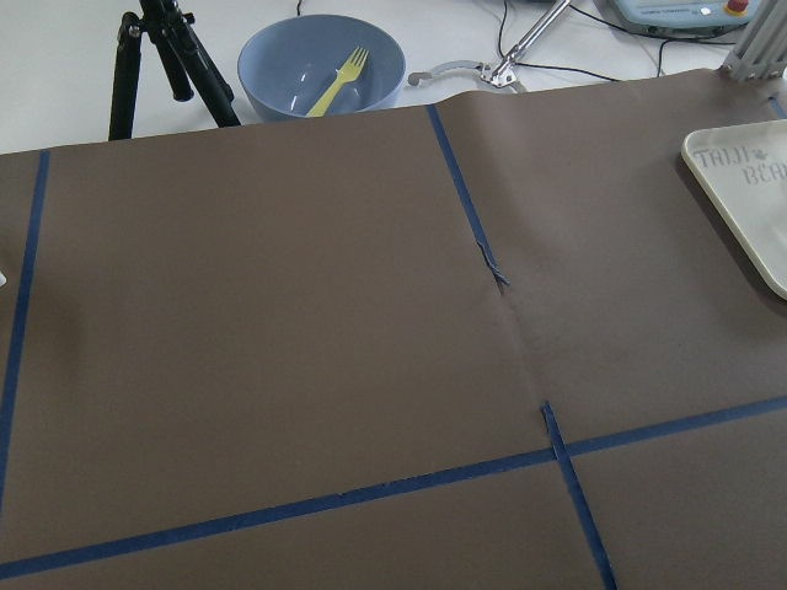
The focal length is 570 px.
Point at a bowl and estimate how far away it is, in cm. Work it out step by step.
Location: (288, 64)
Edges: (239, 73), (403, 56)
Size in the image = sqrt((403 - 239)^2 + (73 - 56)^2) = 165 px
Real size: about 19.3 cm
Depth = focal length * real size / size in the image = 570 * 19.3 / 165 = 66.7 cm
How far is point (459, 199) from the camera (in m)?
0.56
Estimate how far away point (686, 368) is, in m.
0.47
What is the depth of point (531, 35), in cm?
82.9
